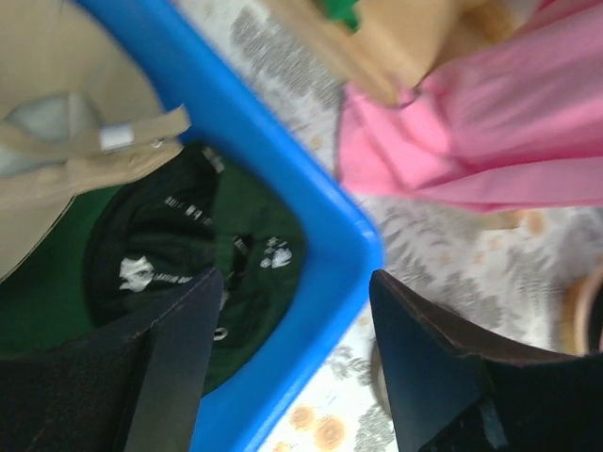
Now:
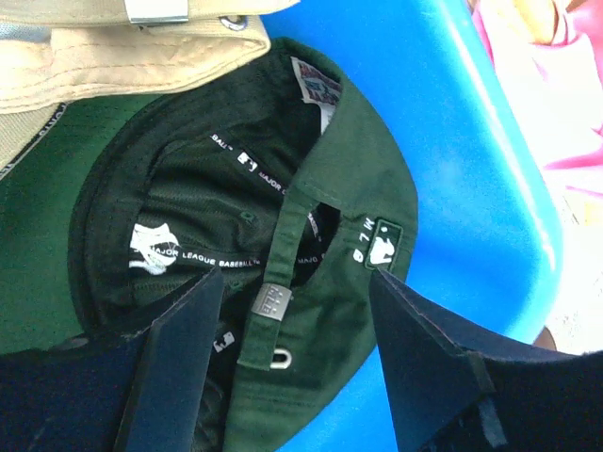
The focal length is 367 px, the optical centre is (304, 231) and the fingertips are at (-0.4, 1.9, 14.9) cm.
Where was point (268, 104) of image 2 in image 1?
[195, 176]
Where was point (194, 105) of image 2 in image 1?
[150, 184]
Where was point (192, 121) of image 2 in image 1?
[151, 192]
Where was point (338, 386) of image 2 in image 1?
[254, 345]
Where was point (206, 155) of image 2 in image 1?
[164, 211]
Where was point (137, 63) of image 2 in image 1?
[111, 170]
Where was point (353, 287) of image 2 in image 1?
[262, 284]
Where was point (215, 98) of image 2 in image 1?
[161, 178]
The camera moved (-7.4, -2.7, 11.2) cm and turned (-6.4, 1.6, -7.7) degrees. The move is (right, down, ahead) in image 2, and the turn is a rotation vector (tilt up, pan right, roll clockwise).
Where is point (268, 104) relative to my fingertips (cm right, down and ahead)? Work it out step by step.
Match in image 1: (195, 176)
Lens distortion: small
With the camera's turn undone = (195, 176) rotated by (6.4, -1.6, 7.7) degrees = (192, 117)
Shift in x = 192 - 268 = -76 px
Pixels from centre = 192 - 304 = -112 px
Depth = (focal length * move right - pixels from centre * move ahead) / shift = (367 * (-7.4) - (-112) * 11.2) / (-76) = (-2715.8 - (-1254.4)) / (-76) = -1461.4 / (-76) = 19.2 cm
Right of the camera = (x - centre x) * depth / focal length = (268 - 304) * 19.2 / 367 = -1.9 cm
Down from the camera = (y - centre y) * depth / focal length = (104 - 231) * 19.2 / 367 = -6.6 cm
Offset = (right, down, depth) - fingertips = (-1.9, -6.6, 19.2) - (-0.4, 1.9, 14.9) = (-1.5, -8.5, 4.3) cm
Between the fingers? no
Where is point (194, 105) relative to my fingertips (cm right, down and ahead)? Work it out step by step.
Match in image 1: (150, 184)
Lens distortion: small
With the camera's turn undone = (150, 184) rotated by (6.4, -1.6, 7.7) degrees = (145, 119)
Shift in x = 145 - 194 = -49 px
Pixels from centre = 145 - 304 = -159 px
Depth = (focal length * move right - pixels from centre * move ahead) / shift = (367 * (-7.4) - (-159) * 11.2) / (-49) = (-2715.8 - (-1780.8)) / (-49) = -935 / (-49) = 19.1 cm
Right of the camera = (x - centre x) * depth / focal length = (194 - 304) * 19.1 / 367 = -5.7 cm
Down from the camera = (y - centre y) * depth / focal length = (105 - 231) * 19.1 / 367 = -6.6 cm
Offset = (right, down, depth) - fingertips = (-5.7, -6.6, 19.1) - (-0.4, 1.9, 14.9) = (-5.3, -8.5, 4.2) cm
Between the fingers? no
